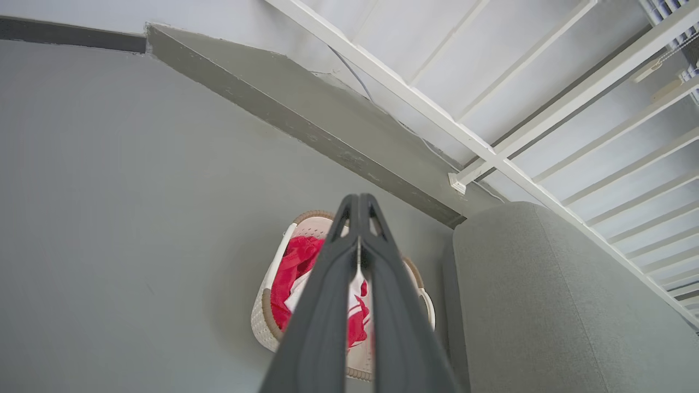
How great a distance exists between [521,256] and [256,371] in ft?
1.75

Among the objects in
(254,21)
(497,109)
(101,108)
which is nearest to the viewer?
(101,108)

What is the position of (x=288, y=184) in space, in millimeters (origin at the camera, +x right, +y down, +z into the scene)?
(-145, -5, 641)

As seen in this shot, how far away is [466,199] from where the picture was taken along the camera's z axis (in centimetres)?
96.6

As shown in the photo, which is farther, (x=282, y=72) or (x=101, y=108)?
(x=282, y=72)

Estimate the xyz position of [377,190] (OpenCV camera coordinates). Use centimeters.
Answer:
(9.1, 1.1, 81.9)

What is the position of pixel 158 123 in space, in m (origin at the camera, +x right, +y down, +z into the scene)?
(-0.394, -0.131, 0.540)

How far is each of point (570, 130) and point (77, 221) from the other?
1.39 metres

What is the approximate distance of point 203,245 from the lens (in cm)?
46.2

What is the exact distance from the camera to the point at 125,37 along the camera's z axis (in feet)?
1.86

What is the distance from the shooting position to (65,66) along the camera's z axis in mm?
491

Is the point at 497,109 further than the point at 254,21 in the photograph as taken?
Yes

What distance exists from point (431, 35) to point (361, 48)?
0.31 meters

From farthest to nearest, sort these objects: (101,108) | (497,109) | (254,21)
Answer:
(497,109)
(254,21)
(101,108)

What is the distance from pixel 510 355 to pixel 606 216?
3.034 feet

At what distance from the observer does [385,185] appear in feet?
2.72

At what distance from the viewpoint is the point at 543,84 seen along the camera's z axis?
901 mm

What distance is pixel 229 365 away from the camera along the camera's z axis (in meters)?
0.39

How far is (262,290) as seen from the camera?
0.35m

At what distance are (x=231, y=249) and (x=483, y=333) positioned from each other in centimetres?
51.2

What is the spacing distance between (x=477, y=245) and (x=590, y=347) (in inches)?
10.93

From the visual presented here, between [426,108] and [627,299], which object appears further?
[426,108]

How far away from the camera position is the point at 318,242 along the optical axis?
495 millimetres
